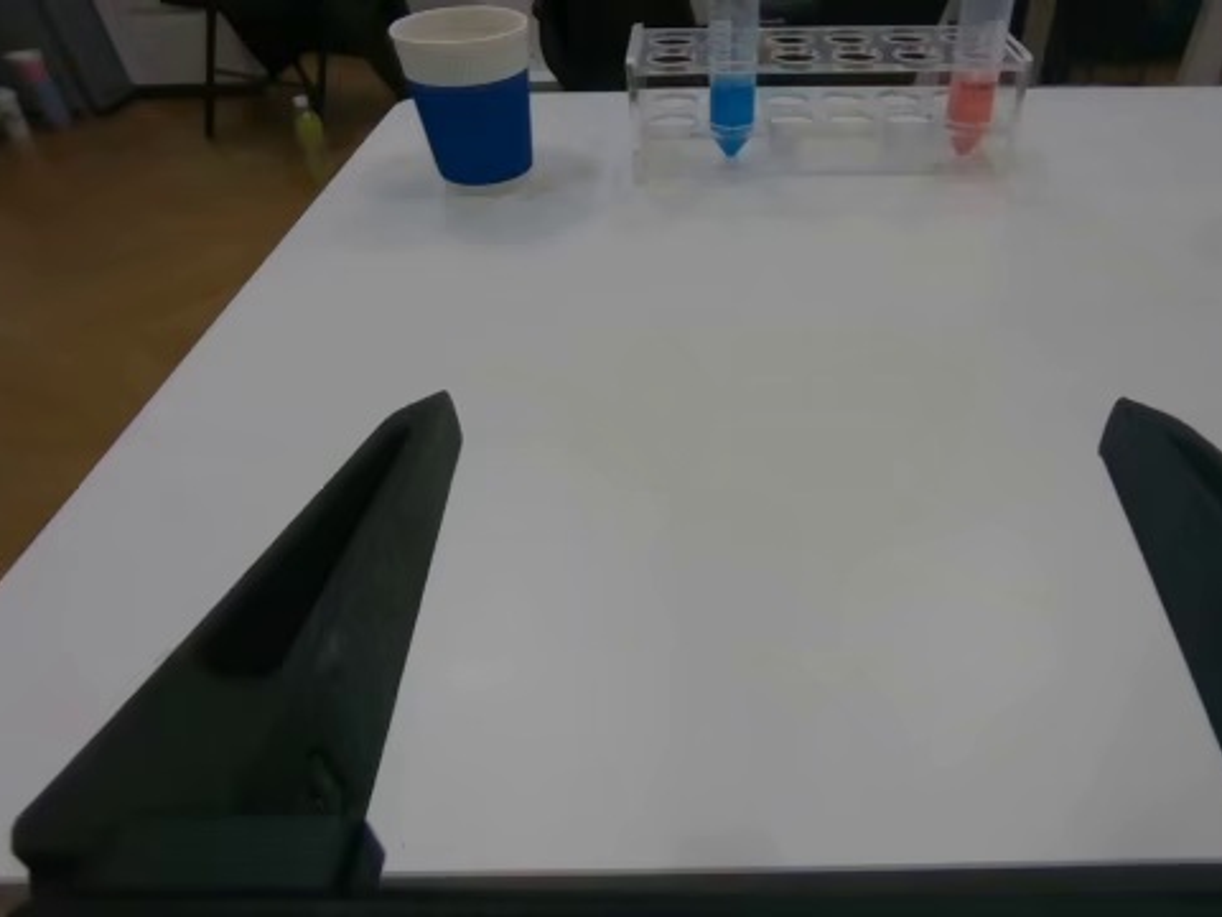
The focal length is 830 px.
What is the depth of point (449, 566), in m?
0.28
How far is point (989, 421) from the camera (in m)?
0.34
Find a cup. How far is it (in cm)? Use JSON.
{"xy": [451, 72], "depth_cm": 44.9}
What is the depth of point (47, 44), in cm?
246.0
